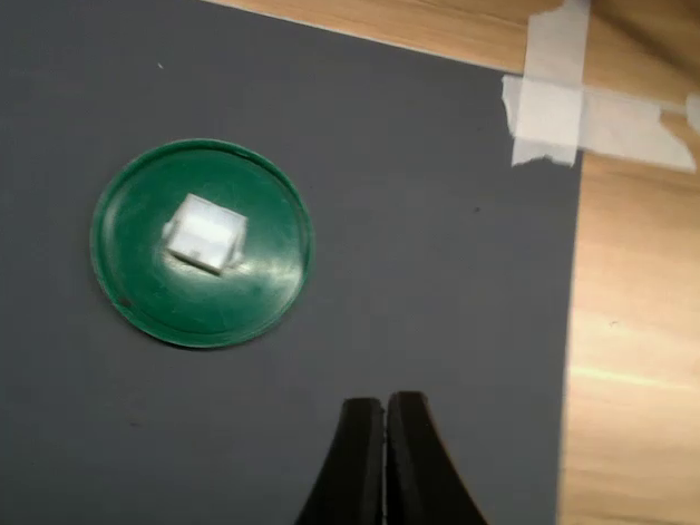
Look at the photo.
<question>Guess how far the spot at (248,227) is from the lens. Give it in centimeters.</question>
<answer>Around 28.6cm.</answer>
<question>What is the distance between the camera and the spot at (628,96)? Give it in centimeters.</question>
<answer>Around 33.0cm.</answer>
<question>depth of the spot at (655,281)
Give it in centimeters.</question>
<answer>Around 31.6cm.</answer>
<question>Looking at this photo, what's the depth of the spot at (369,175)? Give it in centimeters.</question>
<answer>Around 30.2cm.</answer>
